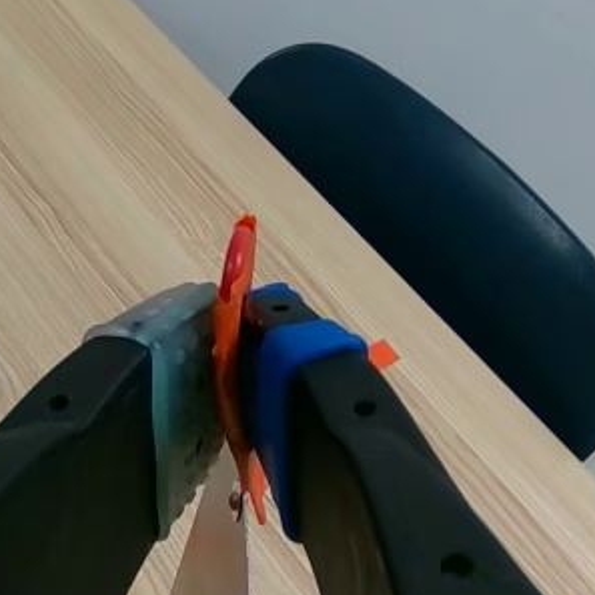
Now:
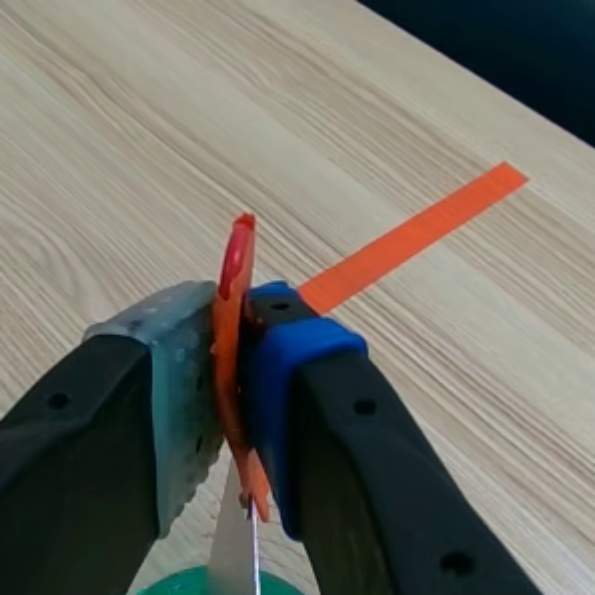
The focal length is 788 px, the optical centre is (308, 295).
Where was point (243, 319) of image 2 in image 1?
on the gripper
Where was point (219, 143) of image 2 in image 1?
[154, 292]
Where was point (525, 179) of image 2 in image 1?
[397, 357]
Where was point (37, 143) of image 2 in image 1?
[1, 272]
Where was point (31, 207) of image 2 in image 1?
out of view
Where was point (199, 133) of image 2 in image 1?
[139, 280]
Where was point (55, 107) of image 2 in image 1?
[20, 237]
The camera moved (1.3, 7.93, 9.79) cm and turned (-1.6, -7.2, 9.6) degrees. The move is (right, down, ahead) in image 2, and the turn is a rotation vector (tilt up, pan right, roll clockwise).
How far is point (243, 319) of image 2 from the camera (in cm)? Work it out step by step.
In image 1: it moves with the camera, so can't triangulate
Estimated depth: about 12.0 cm
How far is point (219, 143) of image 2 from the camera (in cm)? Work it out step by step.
In image 1: (154, 292)
Lens distortion: small
With the camera's turn undone = (154, 292) rotated by (1.6, 7.2, -9.6) degrees = (254, 287)
Parallax in y = 287 - 143 = 144 px
Pixels from centre = 287 - 295 = -8 px
Depth = (focal length * move down - pixels from centre * move ahead) / parallax = (788 * 7.93 - (-8) * 9.79) / 144 = (6248.84 - (-78.32)) / 144 = 6327.16 / 144 = 43.9 cm
